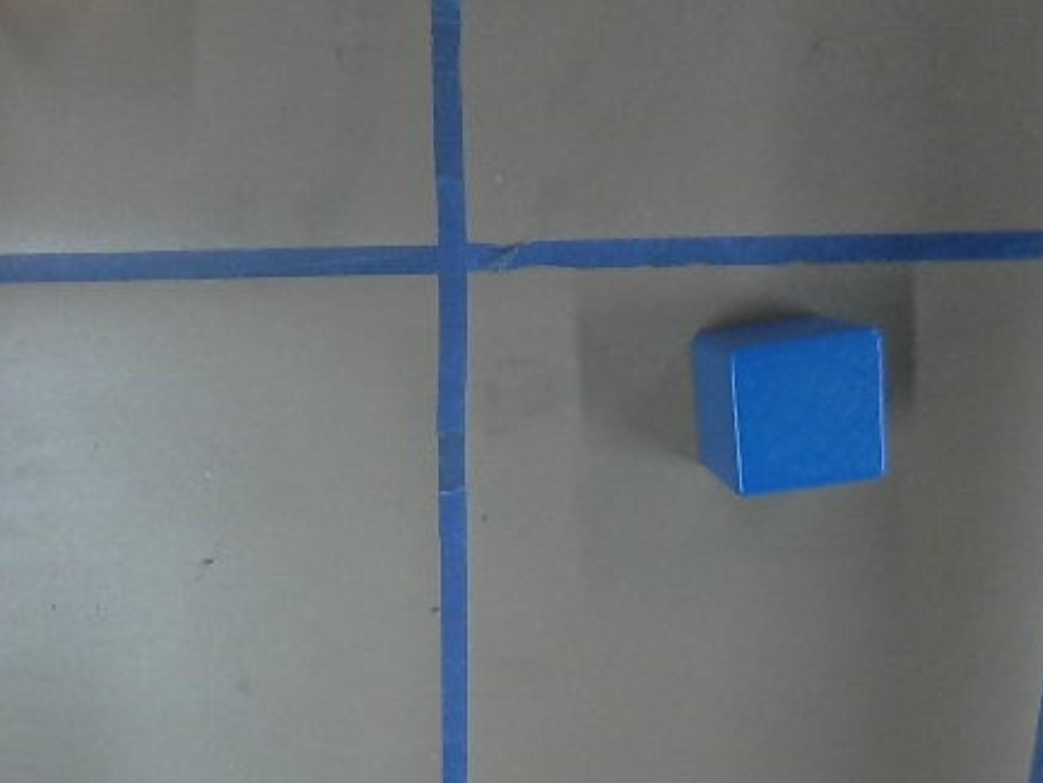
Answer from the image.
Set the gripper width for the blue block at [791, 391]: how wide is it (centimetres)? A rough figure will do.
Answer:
Roughly 6 cm.
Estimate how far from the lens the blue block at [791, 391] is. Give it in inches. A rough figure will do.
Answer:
Roughly 14 in.
